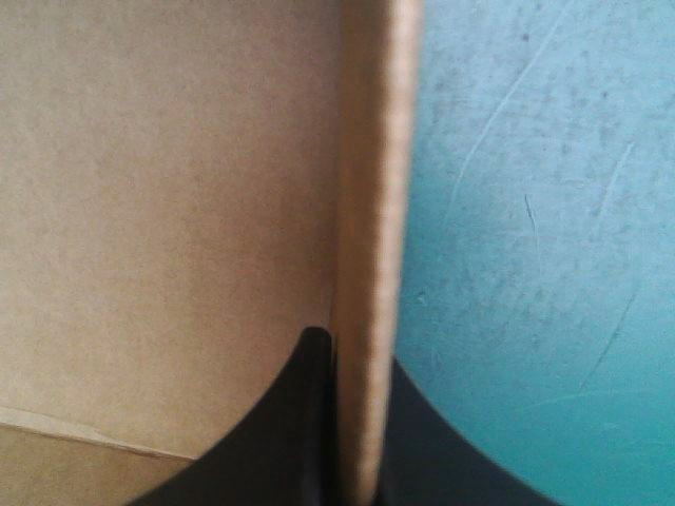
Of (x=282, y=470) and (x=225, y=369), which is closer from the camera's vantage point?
(x=282, y=470)

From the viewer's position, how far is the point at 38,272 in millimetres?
181

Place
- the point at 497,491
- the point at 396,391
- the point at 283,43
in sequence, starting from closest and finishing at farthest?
the point at 497,491
the point at 396,391
the point at 283,43

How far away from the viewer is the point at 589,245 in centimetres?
17.6

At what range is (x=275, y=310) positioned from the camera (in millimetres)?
177

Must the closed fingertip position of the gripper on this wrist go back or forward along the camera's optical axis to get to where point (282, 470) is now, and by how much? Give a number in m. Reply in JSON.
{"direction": "back", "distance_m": 0.056}

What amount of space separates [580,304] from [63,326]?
18.0cm

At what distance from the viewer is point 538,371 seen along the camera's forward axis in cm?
18.7

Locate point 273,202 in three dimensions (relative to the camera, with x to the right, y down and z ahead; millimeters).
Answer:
(-20, -8, 169)

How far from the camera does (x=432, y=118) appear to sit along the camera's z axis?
169 mm

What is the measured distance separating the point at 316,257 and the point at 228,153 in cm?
4.4

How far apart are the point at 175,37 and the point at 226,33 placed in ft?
0.052

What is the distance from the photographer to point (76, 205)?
17.4 cm

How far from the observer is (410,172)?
0.173 metres

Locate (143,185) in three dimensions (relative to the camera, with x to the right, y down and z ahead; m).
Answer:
(-0.063, -0.014, 0.171)

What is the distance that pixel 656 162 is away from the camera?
168 mm

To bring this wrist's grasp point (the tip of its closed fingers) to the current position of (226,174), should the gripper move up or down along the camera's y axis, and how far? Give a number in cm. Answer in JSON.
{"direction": "up", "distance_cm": 5.0}

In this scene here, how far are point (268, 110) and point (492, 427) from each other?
139mm

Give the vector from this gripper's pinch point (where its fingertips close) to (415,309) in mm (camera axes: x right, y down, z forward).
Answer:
(27, -3, 62)

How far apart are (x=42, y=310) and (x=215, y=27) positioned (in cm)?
11.4

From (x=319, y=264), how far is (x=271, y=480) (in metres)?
0.110

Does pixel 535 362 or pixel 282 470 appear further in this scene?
pixel 535 362

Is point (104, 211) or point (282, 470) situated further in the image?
point (104, 211)

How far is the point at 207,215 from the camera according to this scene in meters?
0.171

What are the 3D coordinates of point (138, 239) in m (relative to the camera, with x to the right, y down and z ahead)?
(-0.066, 0.004, 0.175)

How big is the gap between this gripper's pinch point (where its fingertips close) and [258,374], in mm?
69

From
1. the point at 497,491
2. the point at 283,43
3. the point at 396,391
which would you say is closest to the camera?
the point at 497,491
